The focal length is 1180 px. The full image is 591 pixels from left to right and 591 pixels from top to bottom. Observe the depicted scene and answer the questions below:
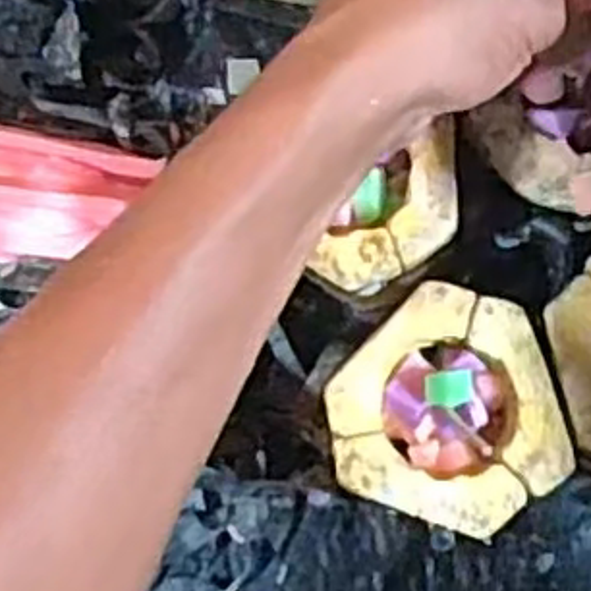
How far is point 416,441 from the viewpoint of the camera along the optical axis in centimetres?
47.5

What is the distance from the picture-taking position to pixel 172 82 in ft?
2.016

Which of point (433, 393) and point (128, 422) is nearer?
point (128, 422)

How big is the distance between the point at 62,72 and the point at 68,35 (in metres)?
0.020

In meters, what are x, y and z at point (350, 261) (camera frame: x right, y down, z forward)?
(0.021, -0.013, 0.456)

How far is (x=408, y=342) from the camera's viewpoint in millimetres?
462

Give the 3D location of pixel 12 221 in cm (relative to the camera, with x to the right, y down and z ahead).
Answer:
(-13.9, -3.7, 58.2)

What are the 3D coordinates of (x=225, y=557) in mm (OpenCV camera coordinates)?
(-35, 128, 602)

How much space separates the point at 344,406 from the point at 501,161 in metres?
0.113

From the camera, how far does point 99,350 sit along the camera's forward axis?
0.337m

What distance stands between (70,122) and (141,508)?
32.4 cm

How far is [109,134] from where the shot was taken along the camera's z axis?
2.008 ft

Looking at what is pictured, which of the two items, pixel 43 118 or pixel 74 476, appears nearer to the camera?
pixel 74 476

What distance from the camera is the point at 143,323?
339mm

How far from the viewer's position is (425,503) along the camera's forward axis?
451 mm

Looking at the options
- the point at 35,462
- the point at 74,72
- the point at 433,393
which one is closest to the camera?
the point at 35,462

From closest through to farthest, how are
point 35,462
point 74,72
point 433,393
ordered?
point 35,462, point 433,393, point 74,72

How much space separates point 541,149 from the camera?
0.451 meters

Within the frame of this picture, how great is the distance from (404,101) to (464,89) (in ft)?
0.072

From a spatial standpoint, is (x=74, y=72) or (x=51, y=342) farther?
(x=74, y=72)

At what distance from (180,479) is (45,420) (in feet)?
0.156

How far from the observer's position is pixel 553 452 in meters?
0.449

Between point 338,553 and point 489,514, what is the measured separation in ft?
0.527
